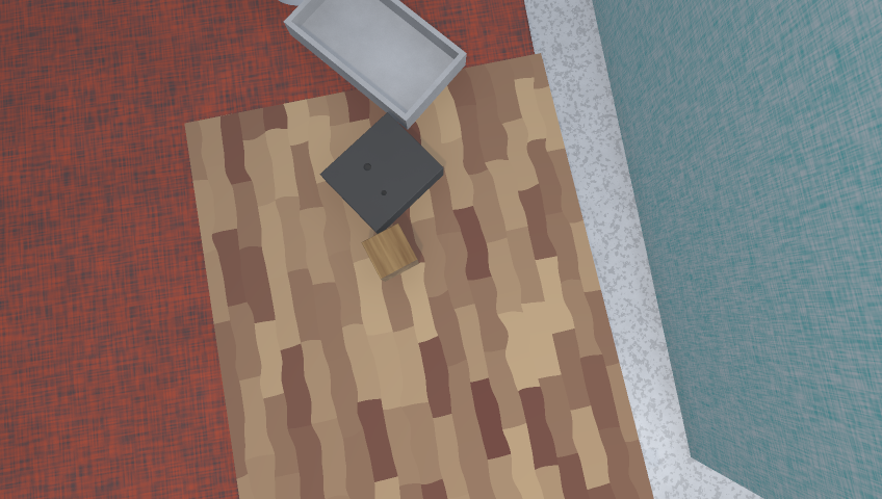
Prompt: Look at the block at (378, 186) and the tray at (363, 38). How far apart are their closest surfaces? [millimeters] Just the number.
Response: 5

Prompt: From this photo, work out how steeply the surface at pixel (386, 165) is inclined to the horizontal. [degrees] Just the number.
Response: 0

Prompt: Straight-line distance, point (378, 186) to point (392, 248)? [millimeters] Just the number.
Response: 59

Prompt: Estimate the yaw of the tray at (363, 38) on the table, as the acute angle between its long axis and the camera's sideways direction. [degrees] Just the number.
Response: 40

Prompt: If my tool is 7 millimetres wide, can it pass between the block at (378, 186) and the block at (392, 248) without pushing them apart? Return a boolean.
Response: false

